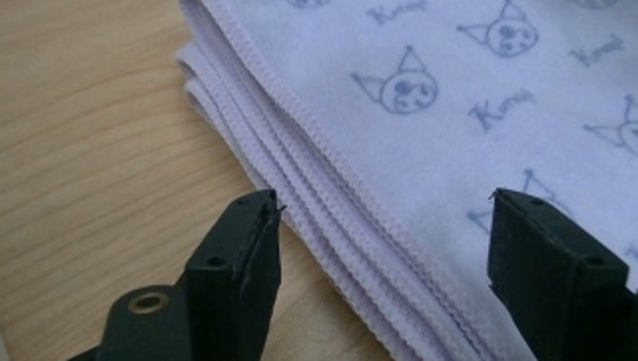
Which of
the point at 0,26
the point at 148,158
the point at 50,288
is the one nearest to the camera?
the point at 50,288

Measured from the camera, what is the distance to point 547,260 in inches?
2.93

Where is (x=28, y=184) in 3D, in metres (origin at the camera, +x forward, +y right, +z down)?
(0.154, -0.100, 0.002)

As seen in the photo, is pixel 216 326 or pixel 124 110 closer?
pixel 216 326

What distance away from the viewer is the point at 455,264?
0.346 feet

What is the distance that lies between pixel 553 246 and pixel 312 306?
77mm

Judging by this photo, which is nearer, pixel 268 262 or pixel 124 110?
pixel 268 262

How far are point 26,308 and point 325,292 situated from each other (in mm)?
89

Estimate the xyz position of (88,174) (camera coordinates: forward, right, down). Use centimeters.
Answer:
(15.7, -8.1, -0.2)

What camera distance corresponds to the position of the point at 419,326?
0.358 ft

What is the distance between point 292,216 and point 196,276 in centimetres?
6.0

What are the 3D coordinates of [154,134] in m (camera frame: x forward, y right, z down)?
(0.167, -0.062, -0.017)

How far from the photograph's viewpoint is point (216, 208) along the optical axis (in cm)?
14.9

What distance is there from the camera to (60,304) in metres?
0.13

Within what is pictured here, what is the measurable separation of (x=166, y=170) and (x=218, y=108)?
0.03m

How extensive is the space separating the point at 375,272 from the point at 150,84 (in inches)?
4.85

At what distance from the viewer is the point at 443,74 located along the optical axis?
0.490 ft

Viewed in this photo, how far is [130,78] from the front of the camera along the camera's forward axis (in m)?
0.18

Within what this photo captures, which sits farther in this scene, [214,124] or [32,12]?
[32,12]

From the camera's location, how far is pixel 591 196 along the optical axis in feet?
0.41

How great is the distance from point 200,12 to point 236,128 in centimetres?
4.8

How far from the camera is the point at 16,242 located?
0.14m

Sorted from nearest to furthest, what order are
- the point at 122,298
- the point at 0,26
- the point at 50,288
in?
the point at 122,298 → the point at 50,288 → the point at 0,26
